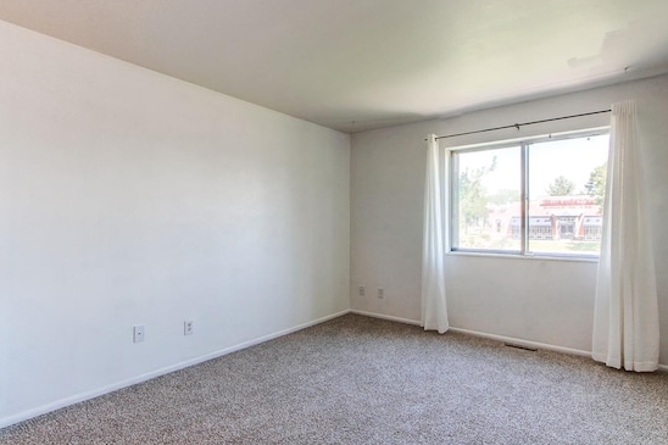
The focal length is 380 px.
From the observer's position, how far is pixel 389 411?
2.45 meters

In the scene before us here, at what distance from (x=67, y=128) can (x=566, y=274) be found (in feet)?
13.6

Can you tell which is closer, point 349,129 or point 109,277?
point 109,277

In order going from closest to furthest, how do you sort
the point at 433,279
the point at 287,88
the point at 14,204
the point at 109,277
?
1. the point at 14,204
2. the point at 109,277
3. the point at 287,88
4. the point at 433,279

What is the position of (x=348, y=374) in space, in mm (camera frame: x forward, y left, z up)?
(3013, -108, -1187)

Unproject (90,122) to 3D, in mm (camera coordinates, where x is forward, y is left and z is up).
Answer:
(2559, 1655, 682)

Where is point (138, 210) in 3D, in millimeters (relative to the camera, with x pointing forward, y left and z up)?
(2830, 1463, 93)

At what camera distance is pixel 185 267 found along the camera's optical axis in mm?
3155

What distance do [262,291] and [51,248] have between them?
188 cm

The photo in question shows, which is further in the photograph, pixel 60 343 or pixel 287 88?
pixel 287 88

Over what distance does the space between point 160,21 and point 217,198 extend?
1.56m

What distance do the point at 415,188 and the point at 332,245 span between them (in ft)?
4.00

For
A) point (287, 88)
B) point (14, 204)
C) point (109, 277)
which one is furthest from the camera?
point (287, 88)

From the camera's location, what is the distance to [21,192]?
2.26 m

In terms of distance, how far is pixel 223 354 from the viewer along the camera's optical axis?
3.42 m

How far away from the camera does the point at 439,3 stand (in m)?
1.99

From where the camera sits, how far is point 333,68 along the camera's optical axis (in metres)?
2.85

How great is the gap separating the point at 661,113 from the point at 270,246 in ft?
11.7

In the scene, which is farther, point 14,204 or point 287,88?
point 287,88

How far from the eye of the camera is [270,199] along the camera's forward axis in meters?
3.93

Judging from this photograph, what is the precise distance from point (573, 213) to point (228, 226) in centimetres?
319

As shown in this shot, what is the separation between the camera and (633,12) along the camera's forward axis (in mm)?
2126

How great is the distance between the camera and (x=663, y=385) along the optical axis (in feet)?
9.16
